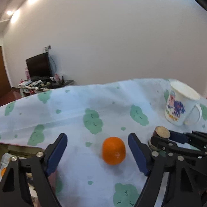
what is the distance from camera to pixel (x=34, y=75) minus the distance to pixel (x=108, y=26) 64.4 cm
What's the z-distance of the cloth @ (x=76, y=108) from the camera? 23.4 cm
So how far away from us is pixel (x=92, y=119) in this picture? 23.1 cm
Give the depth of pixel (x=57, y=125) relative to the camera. 21.0 cm
